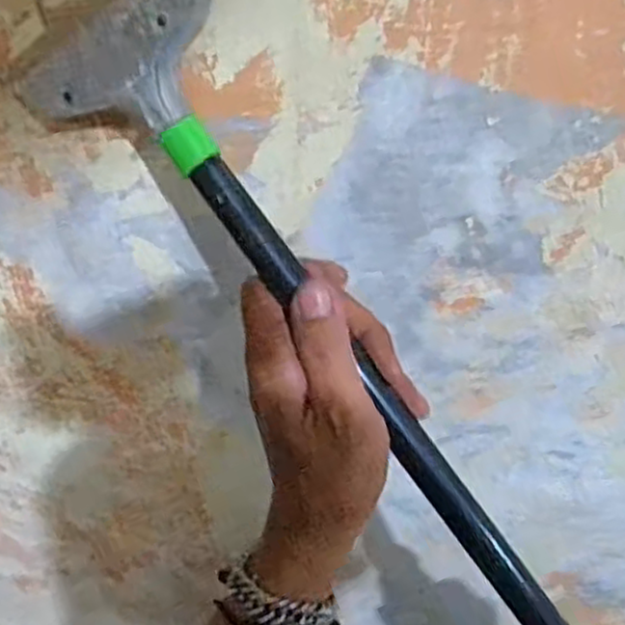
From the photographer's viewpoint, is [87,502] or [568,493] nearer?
[568,493]

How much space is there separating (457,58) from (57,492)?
46.3 cm

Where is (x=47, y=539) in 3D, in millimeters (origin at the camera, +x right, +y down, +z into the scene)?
(-236, 203, 648)

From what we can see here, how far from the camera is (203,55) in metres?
0.338

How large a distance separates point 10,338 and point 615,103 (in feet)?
1.250

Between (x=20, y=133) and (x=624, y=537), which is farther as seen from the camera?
(x=624, y=537)

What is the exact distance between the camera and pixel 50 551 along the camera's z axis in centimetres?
66.1

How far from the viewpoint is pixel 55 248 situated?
422mm

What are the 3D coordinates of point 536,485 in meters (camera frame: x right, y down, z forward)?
(0.162, 0.126, 0.517)

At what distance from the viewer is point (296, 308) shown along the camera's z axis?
31.8 centimetres

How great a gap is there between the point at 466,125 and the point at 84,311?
25.3 centimetres

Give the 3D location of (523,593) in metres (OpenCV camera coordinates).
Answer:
(0.099, 0.132, 0.332)

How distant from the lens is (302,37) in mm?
328

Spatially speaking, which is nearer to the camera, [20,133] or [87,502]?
[20,133]

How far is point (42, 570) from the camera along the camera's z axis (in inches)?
26.95

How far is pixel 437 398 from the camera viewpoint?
465 millimetres

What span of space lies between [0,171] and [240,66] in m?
0.149

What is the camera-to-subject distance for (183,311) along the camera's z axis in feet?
1.455

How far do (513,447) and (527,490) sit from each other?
0.171 ft

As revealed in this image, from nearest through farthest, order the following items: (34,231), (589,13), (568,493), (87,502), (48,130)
(589,13), (48,130), (34,231), (568,493), (87,502)

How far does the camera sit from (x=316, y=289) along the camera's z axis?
31.8 cm

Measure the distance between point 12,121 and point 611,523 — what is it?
48.4 centimetres

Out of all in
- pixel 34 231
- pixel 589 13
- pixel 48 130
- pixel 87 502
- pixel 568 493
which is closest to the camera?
pixel 589 13
